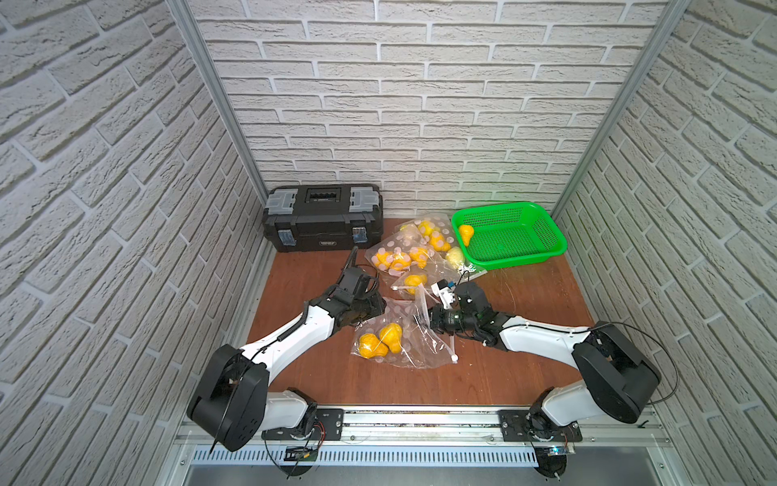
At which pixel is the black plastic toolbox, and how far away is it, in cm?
(324, 217), 98.4 cm
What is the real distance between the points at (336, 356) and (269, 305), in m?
0.296
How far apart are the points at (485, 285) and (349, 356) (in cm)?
51.3
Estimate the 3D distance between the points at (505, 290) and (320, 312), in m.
0.676
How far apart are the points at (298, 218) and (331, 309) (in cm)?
48.0
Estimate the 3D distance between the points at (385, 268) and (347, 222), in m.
0.203
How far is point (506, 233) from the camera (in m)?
1.178
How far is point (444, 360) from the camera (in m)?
0.776
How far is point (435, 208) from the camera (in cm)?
123.8
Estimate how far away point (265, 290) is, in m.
1.017
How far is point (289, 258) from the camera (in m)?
1.100
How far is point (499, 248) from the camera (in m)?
1.123
